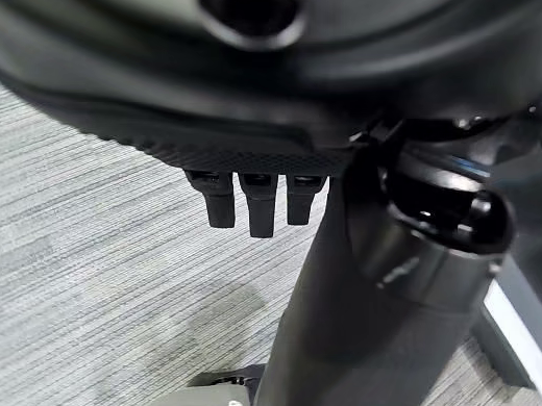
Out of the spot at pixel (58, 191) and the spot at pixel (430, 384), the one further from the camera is the spot at pixel (58, 191).
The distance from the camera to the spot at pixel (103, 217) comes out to 53.7 centimetres.
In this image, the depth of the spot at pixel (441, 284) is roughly 6.9 centimetres.
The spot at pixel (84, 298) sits 49.9 centimetres from the camera.
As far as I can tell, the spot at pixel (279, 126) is 6.5 centimetres from the camera.
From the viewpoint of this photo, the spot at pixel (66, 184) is 53.8 centimetres away.
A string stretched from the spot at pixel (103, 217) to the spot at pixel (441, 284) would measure 55.9 centimetres.
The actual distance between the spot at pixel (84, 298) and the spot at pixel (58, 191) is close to 17.3 centimetres.
